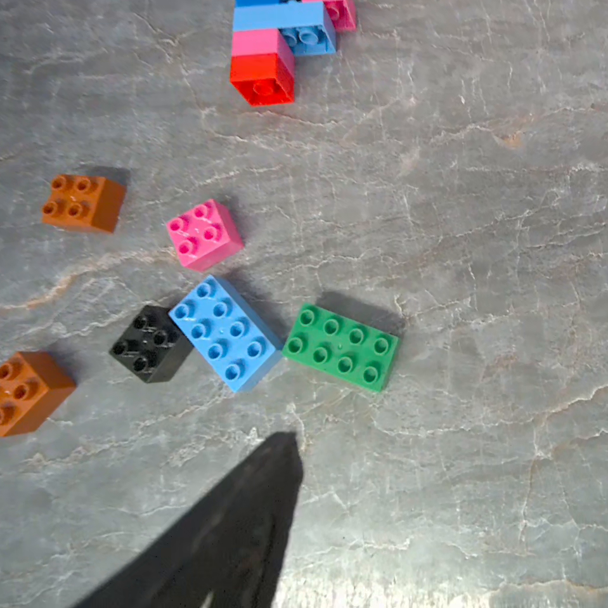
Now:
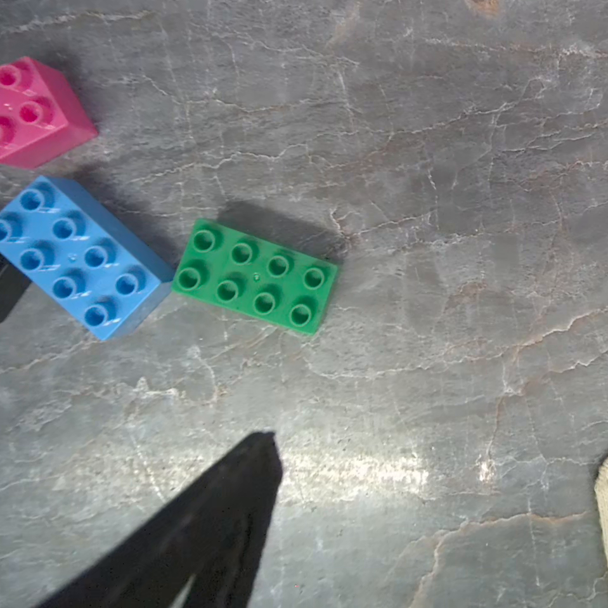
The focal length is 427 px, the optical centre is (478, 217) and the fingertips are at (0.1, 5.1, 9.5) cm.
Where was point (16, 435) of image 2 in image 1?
[166, 469]
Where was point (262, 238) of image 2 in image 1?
[346, 317]
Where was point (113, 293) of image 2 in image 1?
[244, 357]
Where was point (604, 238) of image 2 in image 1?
out of view
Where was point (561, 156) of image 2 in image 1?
[576, 249]
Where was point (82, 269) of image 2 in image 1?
[227, 339]
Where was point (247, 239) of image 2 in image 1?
[335, 317]
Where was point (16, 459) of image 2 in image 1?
[163, 488]
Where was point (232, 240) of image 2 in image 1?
[325, 317]
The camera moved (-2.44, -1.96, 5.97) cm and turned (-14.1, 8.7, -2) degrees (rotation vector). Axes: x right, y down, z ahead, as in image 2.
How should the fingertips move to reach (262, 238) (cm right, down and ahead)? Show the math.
Match in image 1: (346, 317)
Lens distortion: small, but non-square pixels can throw off triangulation
Depth by eye ≈ 21.1 cm
Right of the camera = (x - centre x) · depth / focal length = (262 - 478) · 21.1 / 427 = -10.7 cm
Down from the camera = (y - centre y) · depth / focal length = (238 - 217) · 21.1 / 427 = 1.0 cm
Offset = (right, down, depth) - fingertips = (-10.7, 1.0, 21.1) - (0.1, 5.1, 9.5) = (-10.8, -4.1, 11.6) cm
Between the fingers? no
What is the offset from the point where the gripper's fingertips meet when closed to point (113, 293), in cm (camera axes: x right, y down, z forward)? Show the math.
Match in image 1: (244, 357)
Lens distortion: small
With the camera's turn undone = (244, 357) rotated by (14.1, -8.7, 2) degrees = (162, 246)
Parallax in x = 162 - 113 = 49 px
Pixels from centre = 162 - 478 = -316 px
Depth = (focal length · move right - pixels from centre · move ahead) / parallax = (427 · (-2.44) - (-316) · 5.97) / 49 = (-1041.88 - (-1886.52)) / 49 = 844.64 / 49 = 17.2 cm
Right of the camera ≈ -14.8 cm
Down from the camera ≈ 2.9 cm
Offset = (right, down, depth) - fingertips = (-14.8, 2.9, 17.2) - (0.1, 5.1, 9.5) = (-14.9, -2.2, 7.7) cm
Between the fingers? no
